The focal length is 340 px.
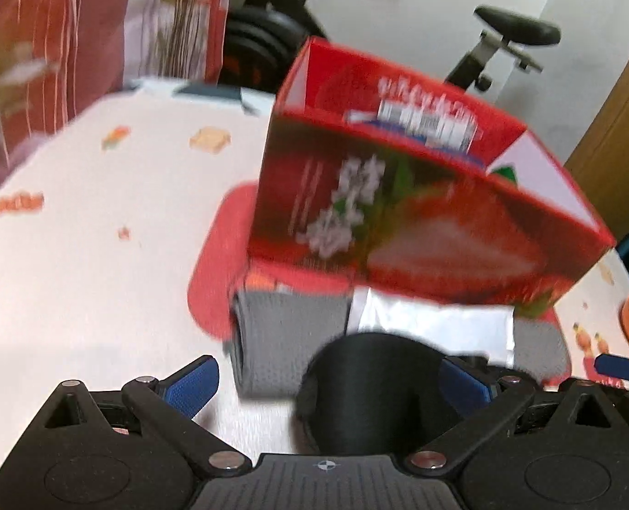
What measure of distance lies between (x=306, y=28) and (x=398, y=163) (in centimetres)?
79.9

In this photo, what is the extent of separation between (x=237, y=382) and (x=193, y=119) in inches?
13.44

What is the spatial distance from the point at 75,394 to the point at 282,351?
13.0 cm

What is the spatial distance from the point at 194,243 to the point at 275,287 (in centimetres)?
7.6

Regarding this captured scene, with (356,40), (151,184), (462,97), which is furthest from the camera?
(356,40)

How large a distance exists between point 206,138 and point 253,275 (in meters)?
0.206

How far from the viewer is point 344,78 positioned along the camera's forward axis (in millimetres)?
362

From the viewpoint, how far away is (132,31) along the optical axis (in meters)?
0.380

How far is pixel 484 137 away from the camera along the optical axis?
393 millimetres

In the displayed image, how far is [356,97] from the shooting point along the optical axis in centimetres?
37.8

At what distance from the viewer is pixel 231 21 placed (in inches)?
29.29

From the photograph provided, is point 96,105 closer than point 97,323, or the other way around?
point 97,323

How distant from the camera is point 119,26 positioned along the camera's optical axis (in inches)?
13.47

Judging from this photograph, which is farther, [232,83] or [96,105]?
[232,83]

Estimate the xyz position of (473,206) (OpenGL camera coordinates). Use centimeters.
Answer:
(10.8, 3.4, -21.4)

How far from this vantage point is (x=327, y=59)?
1.138 ft

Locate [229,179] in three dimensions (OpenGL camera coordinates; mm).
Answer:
(-85, 76, -330)

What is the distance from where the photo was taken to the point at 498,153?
0.405 m

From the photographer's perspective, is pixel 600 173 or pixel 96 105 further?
pixel 600 173

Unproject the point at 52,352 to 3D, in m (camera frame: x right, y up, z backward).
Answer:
(-0.176, -0.061, -0.171)

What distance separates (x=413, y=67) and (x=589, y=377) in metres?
1.104

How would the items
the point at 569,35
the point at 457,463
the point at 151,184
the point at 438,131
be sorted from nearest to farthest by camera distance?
the point at 457,463, the point at 151,184, the point at 438,131, the point at 569,35

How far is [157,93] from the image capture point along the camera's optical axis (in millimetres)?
436
